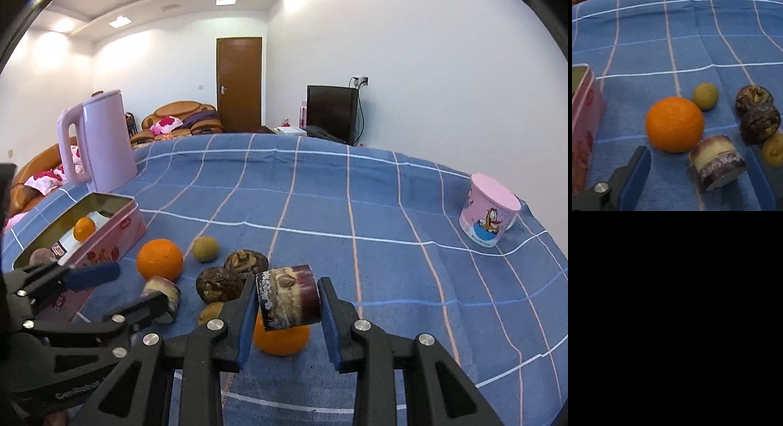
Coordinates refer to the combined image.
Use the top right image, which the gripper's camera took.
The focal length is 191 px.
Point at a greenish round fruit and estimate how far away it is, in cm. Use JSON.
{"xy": [706, 95], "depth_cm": 17.9}
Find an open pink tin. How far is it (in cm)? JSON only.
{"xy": [578, 137], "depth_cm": 12.4}
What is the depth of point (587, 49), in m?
0.27
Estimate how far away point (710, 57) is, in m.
0.26
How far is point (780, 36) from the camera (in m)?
0.33
